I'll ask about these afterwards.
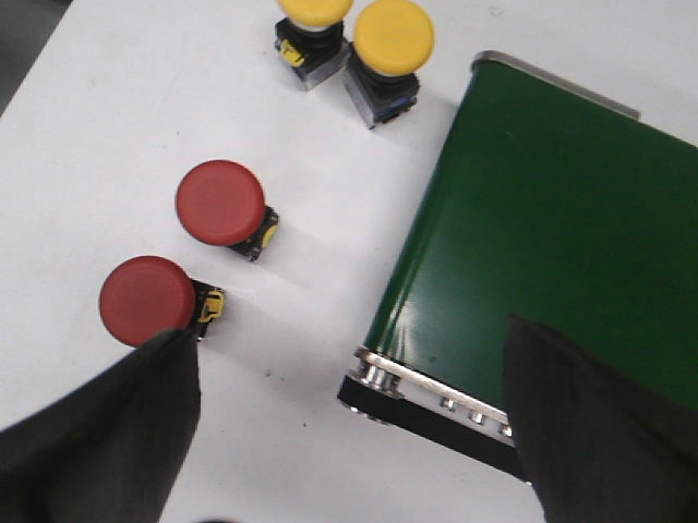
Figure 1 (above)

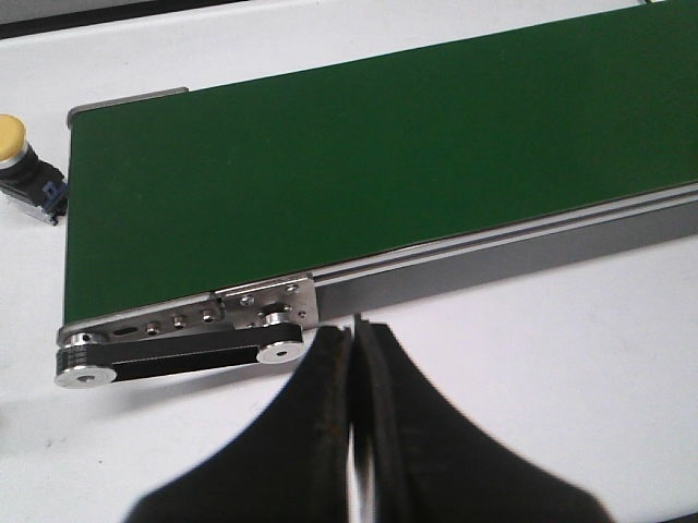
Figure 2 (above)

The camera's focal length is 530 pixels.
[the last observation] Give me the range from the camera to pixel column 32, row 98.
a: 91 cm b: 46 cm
b
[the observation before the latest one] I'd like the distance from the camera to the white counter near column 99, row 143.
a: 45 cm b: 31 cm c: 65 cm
b
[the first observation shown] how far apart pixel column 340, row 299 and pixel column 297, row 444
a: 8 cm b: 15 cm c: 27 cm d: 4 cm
a
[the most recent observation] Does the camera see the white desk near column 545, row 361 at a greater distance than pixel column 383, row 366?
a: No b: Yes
b
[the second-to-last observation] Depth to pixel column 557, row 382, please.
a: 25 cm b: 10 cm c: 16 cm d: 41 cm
b
